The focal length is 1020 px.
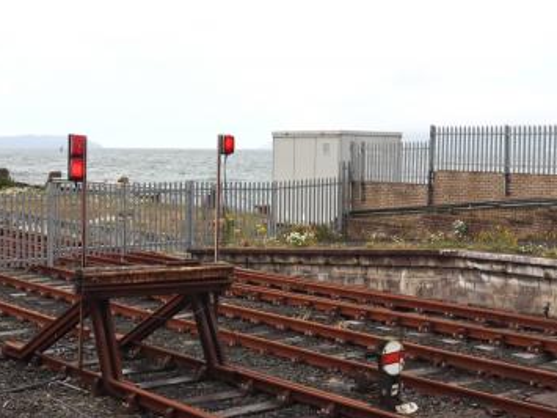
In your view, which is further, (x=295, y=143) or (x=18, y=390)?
(x=295, y=143)

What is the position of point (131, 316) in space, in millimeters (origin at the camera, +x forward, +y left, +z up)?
(15017, 2193, -1597)

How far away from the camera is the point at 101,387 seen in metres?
10.6

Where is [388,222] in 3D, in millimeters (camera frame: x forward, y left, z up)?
(24848, -2662, -329)

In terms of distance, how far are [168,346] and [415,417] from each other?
4293mm

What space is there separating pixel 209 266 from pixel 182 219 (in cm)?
1159

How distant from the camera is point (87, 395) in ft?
34.6

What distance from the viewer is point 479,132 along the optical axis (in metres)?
25.5

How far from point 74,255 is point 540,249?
9306mm

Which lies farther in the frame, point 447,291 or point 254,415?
point 447,291

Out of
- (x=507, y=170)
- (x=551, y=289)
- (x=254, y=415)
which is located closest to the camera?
(x=254, y=415)

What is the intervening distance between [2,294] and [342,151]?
478 inches

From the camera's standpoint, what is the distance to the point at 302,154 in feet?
94.0

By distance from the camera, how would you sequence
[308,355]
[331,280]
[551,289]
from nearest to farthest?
[308,355]
[551,289]
[331,280]

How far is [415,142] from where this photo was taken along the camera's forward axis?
2681 cm

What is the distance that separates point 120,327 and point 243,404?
4833mm

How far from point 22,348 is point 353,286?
308 inches

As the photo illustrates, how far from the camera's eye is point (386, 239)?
2416 cm

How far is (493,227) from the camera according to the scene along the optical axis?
22.7 metres

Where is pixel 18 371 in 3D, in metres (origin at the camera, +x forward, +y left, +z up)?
(11.64, 3.02, -1.88)

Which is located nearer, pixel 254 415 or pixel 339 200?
pixel 254 415

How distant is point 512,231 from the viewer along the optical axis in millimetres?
22335

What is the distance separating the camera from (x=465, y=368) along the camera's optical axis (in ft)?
39.0
